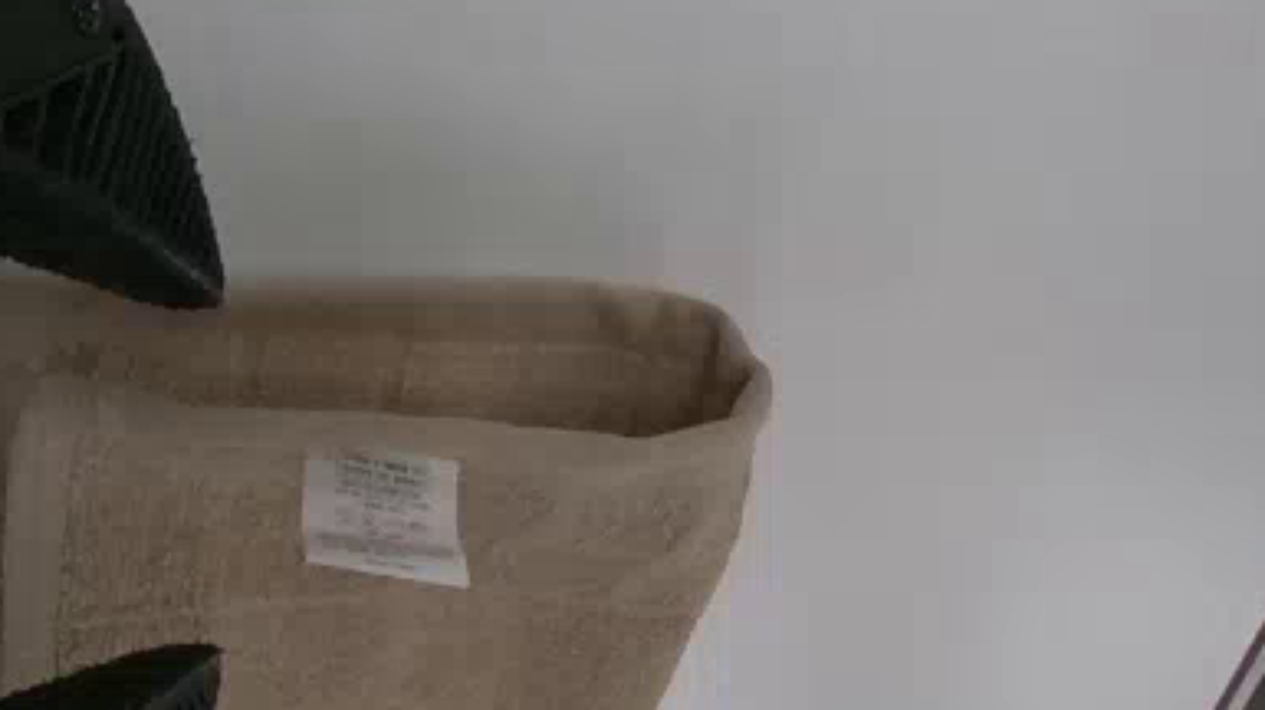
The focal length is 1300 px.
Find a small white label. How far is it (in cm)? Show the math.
Location: (382, 511)
Edges: (303, 520), (455, 520)
Size in the image = 455 - 303 = 152 px
Real size ≈ 2.8 cm
Depth = focal length × real size / size in the image = 1300 × 2.8 / 152 = 23.9 cm
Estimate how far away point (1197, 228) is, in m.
0.39
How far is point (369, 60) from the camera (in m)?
0.22
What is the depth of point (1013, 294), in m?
0.35
